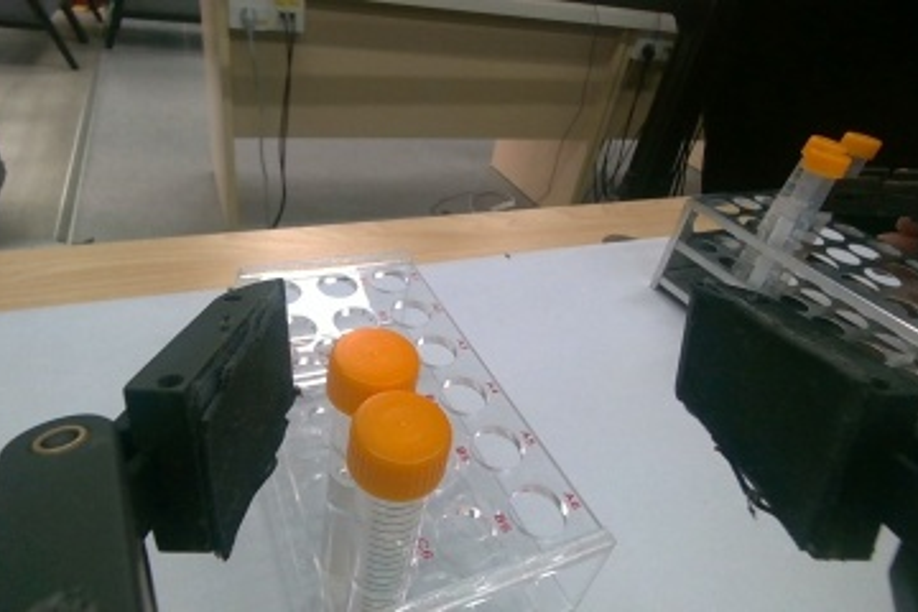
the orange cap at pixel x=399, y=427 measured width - 2cm
